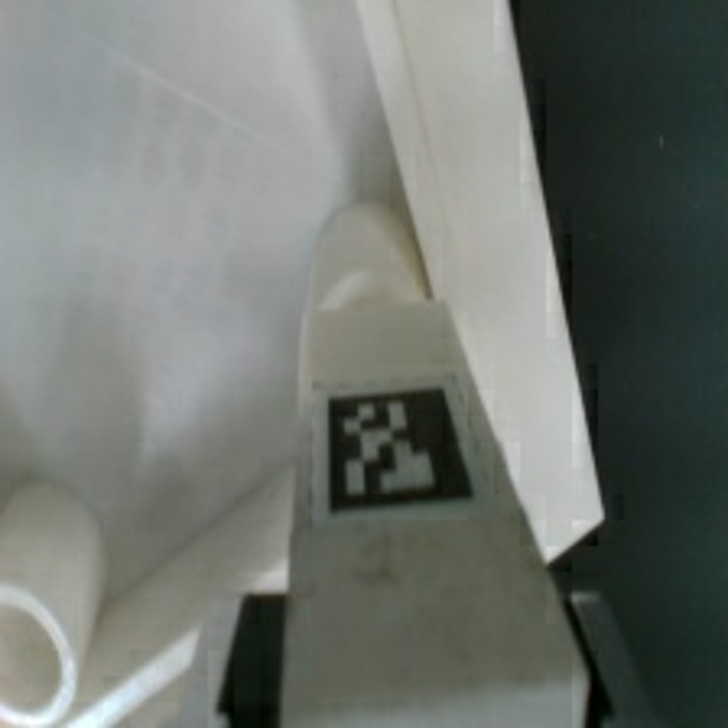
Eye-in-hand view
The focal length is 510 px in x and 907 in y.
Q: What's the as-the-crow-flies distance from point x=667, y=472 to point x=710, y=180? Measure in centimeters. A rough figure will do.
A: 6
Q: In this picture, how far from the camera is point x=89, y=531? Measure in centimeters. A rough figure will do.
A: 17
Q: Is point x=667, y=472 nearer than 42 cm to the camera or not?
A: yep
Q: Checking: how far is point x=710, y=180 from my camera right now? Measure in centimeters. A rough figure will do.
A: 14
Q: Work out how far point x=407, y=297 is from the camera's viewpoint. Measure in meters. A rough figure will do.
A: 0.13
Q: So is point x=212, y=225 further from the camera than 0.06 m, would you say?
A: yep
